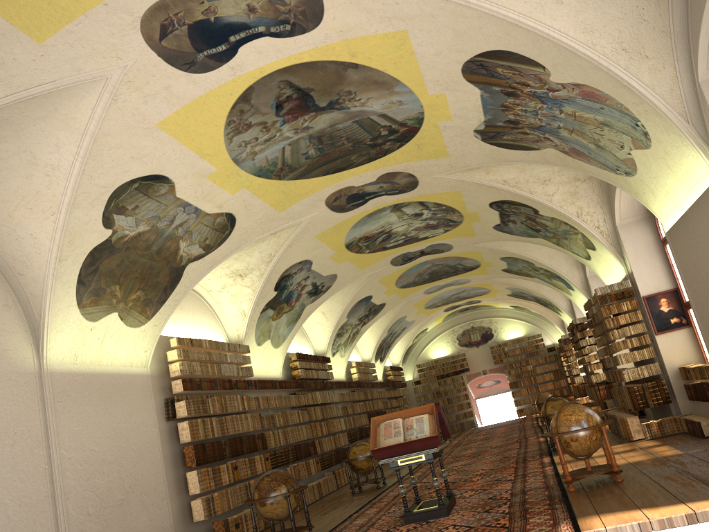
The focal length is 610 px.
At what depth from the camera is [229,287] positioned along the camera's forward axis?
686 inches

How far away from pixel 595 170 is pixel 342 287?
1201 centimetres

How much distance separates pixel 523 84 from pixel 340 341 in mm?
18289

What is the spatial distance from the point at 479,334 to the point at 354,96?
32406 mm

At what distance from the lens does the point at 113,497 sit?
1154 centimetres

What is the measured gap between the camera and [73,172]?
9.63 metres

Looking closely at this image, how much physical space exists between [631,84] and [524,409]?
32.8 m

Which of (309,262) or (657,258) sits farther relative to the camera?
(309,262)

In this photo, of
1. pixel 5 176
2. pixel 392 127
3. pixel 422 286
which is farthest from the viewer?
pixel 422 286

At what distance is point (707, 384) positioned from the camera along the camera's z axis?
520 inches

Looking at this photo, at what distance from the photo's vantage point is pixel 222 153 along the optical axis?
11462 mm

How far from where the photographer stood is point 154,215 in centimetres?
1182

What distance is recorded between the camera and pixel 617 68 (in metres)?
8.43

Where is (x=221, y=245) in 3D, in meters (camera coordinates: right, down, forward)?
(-3.11, -0.77, 14.41)

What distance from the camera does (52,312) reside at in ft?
35.6

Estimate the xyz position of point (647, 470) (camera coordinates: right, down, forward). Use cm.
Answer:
(516, 337, 1080)

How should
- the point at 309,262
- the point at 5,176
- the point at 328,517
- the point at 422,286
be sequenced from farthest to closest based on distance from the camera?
the point at 422,286, the point at 309,262, the point at 328,517, the point at 5,176

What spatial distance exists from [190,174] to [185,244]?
2.22 meters

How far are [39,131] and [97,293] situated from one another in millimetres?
3760

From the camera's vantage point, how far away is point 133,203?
1113 centimetres

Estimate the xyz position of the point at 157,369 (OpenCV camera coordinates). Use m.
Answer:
(-4.58, 2.12, 14.27)

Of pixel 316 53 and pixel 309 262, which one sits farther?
pixel 309 262

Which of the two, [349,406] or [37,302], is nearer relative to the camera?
[37,302]
